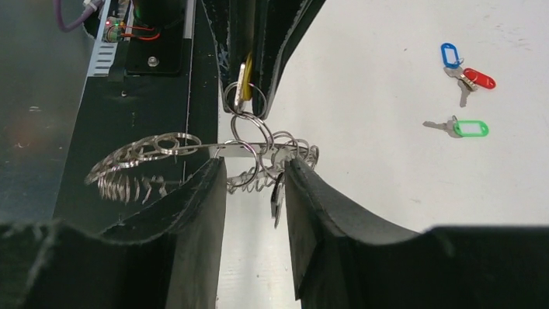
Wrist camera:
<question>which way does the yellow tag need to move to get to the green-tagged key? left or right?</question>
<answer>right</answer>
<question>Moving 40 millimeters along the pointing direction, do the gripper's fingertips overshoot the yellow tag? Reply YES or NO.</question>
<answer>YES</answer>
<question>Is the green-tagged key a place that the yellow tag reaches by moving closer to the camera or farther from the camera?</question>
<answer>farther</answer>
